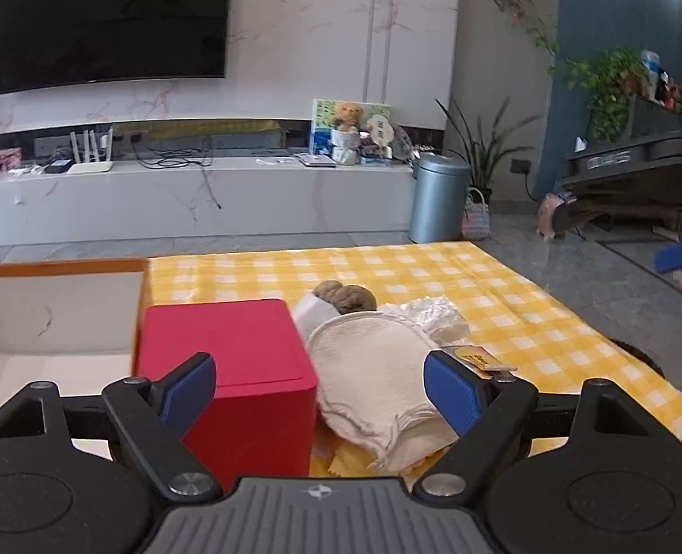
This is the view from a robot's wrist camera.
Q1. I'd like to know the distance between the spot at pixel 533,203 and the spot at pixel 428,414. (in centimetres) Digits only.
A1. 258.0

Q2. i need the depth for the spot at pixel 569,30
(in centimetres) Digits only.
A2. 207.8

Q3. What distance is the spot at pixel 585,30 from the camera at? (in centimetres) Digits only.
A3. 211.1

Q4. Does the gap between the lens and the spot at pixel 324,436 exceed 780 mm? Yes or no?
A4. No.

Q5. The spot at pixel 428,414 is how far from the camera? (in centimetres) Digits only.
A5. 32.0

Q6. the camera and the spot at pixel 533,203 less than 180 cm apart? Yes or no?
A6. No.

